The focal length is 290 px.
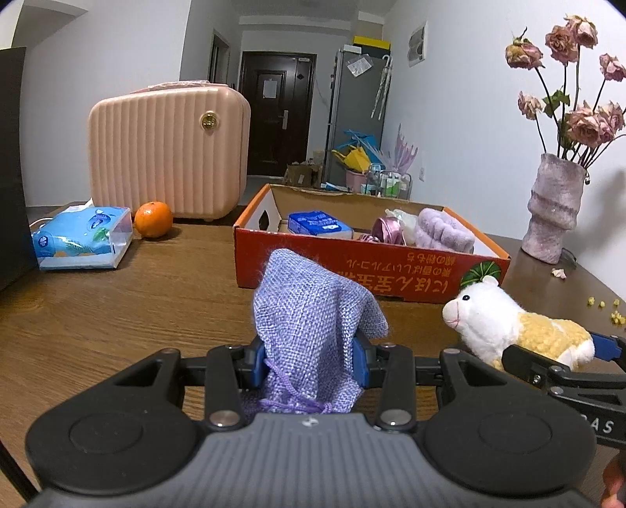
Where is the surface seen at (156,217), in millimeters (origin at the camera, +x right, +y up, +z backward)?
(-239, 68, -403)

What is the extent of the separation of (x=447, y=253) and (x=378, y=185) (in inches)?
72.56

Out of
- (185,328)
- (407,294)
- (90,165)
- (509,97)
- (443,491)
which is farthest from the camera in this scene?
(509,97)

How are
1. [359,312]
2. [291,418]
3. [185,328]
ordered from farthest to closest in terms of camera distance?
[185,328] > [359,312] > [291,418]

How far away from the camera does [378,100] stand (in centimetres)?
266.1

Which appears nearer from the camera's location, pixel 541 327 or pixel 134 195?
pixel 541 327

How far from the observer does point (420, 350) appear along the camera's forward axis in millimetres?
257

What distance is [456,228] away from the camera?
35.6 centimetres

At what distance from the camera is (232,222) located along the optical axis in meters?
0.512

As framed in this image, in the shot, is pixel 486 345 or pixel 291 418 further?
pixel 486 345

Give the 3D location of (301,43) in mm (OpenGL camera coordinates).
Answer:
(-153, 3433, -3680)

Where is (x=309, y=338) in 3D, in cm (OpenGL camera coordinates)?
(-0.1, -3.2, -11.9)

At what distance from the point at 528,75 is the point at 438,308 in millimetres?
1091

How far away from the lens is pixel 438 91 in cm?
152.0

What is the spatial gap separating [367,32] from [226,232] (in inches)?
148.63

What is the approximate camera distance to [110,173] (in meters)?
0.426

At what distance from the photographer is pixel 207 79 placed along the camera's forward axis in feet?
9.305

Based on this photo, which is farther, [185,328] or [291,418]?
[185,328]

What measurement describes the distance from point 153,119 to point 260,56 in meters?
4.607

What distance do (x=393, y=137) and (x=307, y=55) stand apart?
2.620 m

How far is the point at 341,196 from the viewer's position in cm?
50.3

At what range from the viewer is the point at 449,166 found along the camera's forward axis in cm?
144.5

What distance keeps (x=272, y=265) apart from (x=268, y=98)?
483.1 centimetres
